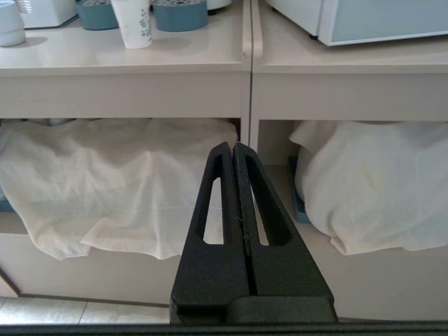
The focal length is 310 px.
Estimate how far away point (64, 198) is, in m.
0.86
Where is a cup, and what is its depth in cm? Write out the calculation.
Location: (133, 23)
Edges: (118, 25), (150, 23)
Span in pixels = sqrt((150 - 118)^2 + (25 - 23)^2) = 32 px
Physical span ≈ 5.7 cm
Distance from the camera = focal length * physical span / span in pixels = 310 * 5.7 / 32 = 55.2 cm
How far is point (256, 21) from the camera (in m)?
0.58
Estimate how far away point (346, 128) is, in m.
0.66
